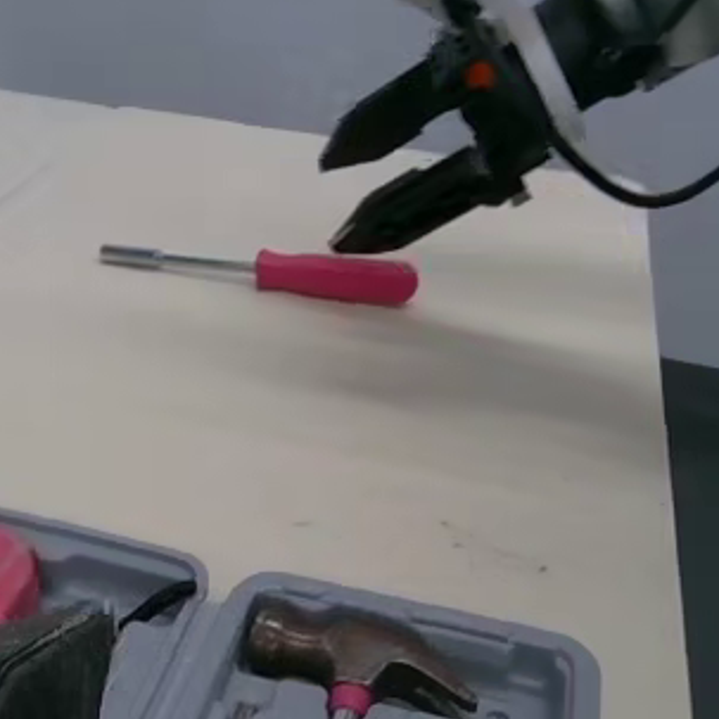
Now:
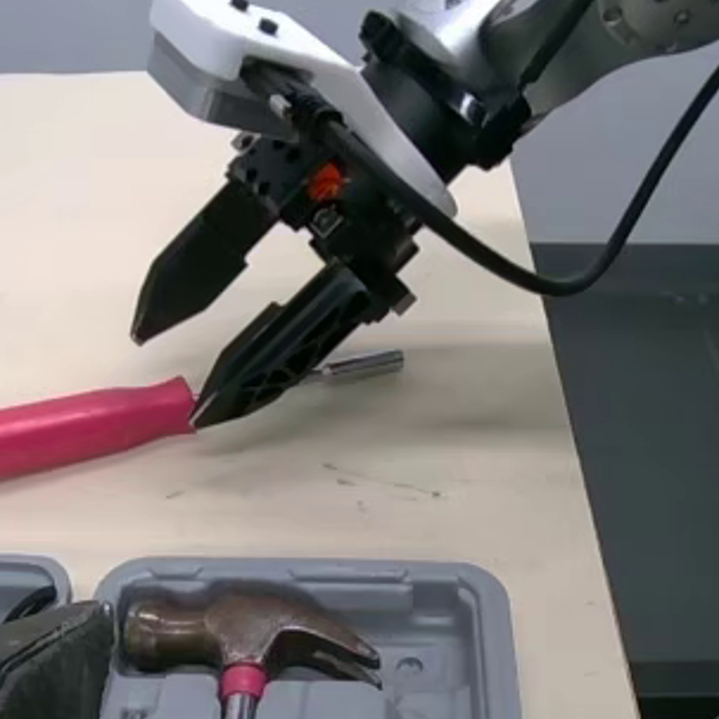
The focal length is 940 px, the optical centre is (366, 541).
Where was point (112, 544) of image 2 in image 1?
[248, 555]
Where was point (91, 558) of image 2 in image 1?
[230, 564]
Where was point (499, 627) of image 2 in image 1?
[589, 699]
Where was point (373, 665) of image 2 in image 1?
[470, 709]
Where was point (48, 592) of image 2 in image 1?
[188, 585]
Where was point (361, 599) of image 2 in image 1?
[466, 648]
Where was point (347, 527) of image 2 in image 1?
[457, 584]
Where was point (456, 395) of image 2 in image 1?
[573, 484]
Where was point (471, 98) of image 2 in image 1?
moved
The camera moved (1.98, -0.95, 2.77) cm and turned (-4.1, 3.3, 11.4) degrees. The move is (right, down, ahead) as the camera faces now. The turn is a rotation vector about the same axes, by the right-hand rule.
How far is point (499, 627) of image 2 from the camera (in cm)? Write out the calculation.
In image 1: (589, 699)
Lens distortion: small
Without the rotation = (589, 699) rotated by (4.1, -3.3, -11.4) degrees = (551, 589)
Shift in x = 551 - 499 = 52 px
Pixels from centre = 551 - 366 = 185 px
Depth = (focal length * move right - pixels from centre * move ahead) / shift = (940 * 1.98 - 185 * 2.77) / 52 = (1861.2 - 512.45) / 52 = 1348.75 / 52 = 25.9 cm
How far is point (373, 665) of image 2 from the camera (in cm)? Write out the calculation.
In image 1: (470, 709)
Lens distortion: small
Without the rotation = (470, 709) rotated by (4.1, -3.3, -11.4) degrees = (439, 622)
Shift in x = 439 - 373 = 66 px
Pixels from centre = 439 - 366 = 73 px
Depth = (focal length * move right - pixels from centre * move ahead) / shift = (940 * 1.98 - 73 * 2.77) / 66 = (1861.2 - 202.21) / 66 = 1658.99 / 66 = 25.1 cm
